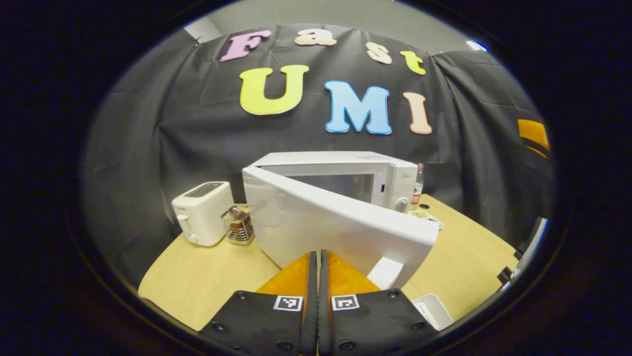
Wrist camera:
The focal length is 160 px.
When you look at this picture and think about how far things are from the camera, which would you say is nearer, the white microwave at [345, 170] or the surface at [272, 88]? The white microwave at [345, 170]
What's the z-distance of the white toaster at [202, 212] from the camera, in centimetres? Approx. 35.1 cm
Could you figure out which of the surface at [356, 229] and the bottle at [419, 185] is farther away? The bottle at [419, 185]
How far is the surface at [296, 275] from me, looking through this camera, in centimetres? Approx. 9.8 cm
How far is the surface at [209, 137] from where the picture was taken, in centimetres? Approx. 60.0 cm
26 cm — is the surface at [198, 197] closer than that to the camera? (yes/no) No
